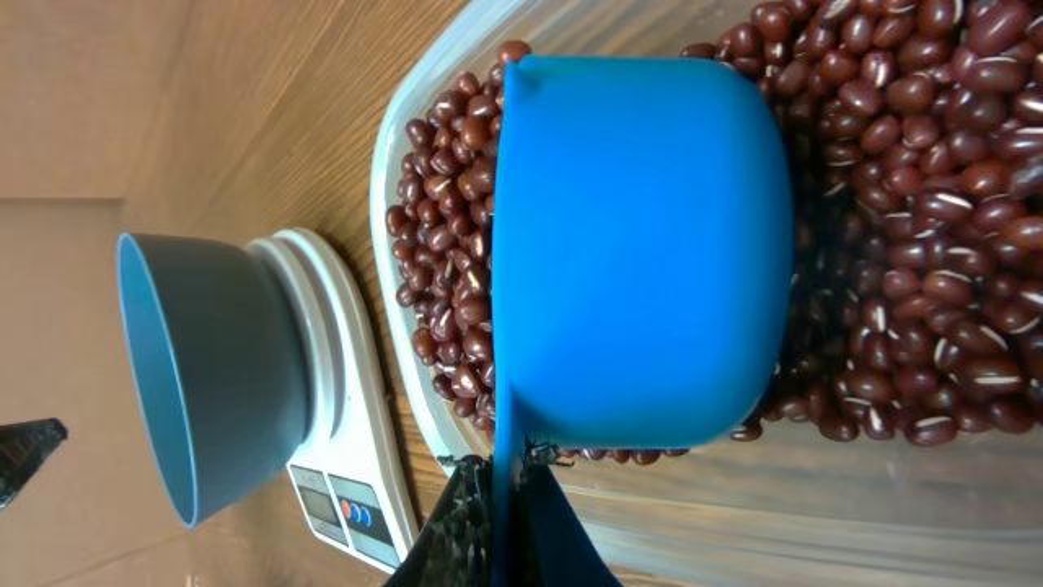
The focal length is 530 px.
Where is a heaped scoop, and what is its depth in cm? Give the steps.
Location: (642, 230)
Edges: (492, 293), (787, 293)
Apparent size = 787 − 492 = 295 px
Physical size ≈ 4.8 cm
Depth = focal length × physical size ÷ apparent size = 530 × 4.8 ÷ 295 = 8.6 cm
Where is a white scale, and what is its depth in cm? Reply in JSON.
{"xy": [346, 470], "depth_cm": 32.1}
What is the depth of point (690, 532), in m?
0.177
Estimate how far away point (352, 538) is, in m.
0.344
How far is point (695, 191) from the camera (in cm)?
8.1
